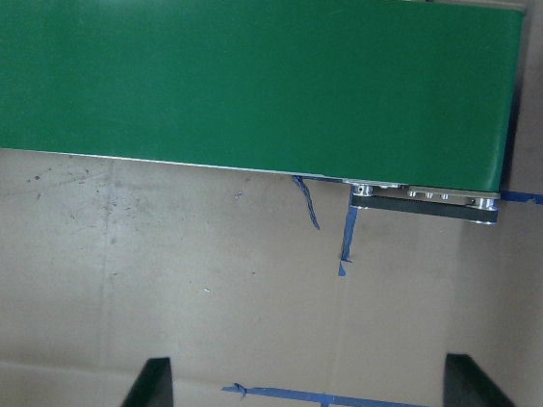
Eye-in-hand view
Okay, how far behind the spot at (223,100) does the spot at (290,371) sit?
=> 4.0 inches.
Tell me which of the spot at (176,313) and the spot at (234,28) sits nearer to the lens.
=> The spot at (234,28).
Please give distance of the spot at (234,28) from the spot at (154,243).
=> 9.1 inches.
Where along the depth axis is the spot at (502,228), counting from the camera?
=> 18.0 inches.
